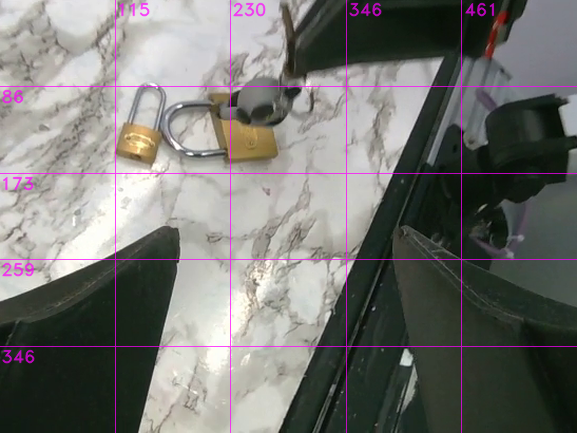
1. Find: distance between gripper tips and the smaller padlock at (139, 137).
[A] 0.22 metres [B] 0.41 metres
[A]
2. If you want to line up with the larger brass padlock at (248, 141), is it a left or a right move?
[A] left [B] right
[A]
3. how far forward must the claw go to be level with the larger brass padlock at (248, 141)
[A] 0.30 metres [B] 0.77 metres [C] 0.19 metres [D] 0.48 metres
[C]
